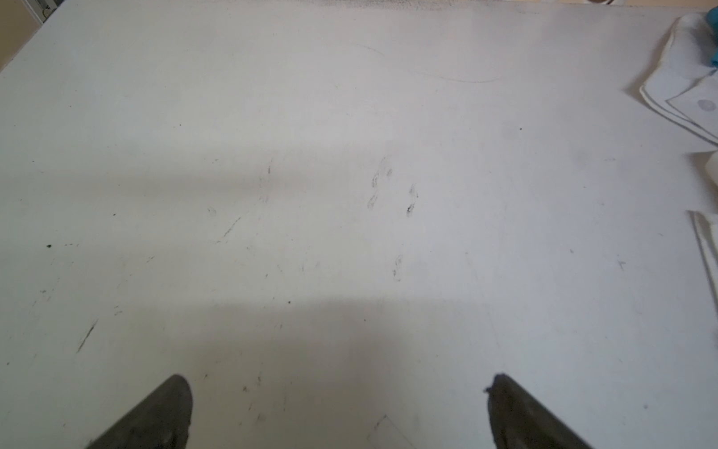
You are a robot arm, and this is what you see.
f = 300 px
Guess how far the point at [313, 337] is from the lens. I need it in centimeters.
14.8 centimetres
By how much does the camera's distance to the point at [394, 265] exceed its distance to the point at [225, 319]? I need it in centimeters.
2.5 centimetres
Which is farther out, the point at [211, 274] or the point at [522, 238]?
the point at [522, 238]
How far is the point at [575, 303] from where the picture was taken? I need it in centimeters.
17.2 centimetres
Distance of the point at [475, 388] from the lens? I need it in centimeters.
14.5 centimetres
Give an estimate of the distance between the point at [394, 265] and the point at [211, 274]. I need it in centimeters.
10.1 centimetres
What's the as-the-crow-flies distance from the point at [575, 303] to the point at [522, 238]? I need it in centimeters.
4.2 centimetres
